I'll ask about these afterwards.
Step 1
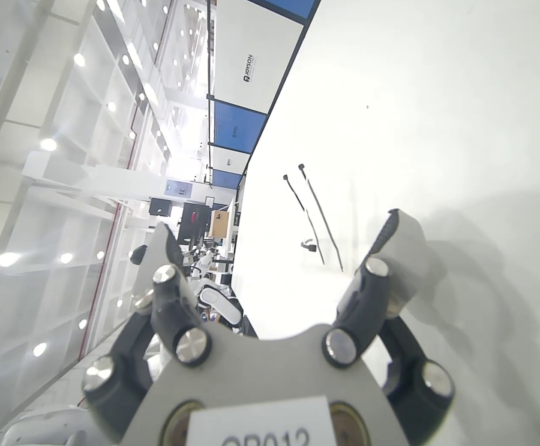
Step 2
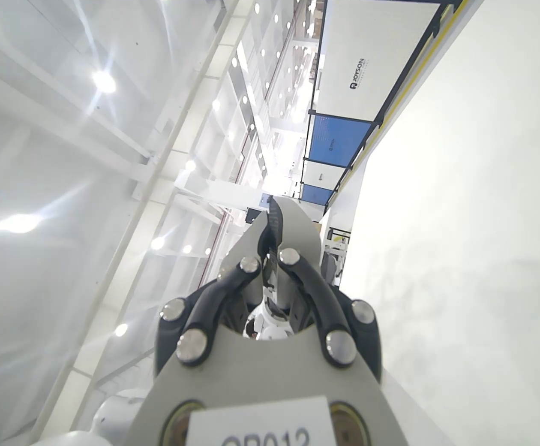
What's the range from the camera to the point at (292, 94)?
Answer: 27.2 ft.
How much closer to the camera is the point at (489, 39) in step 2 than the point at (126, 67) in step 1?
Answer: 20.5 ft.
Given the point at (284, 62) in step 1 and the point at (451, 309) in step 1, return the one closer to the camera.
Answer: The point at (451, 309) in step 1.
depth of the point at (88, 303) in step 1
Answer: 22.3 ft.
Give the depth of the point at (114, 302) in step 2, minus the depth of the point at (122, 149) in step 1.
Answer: -4.8 ft.
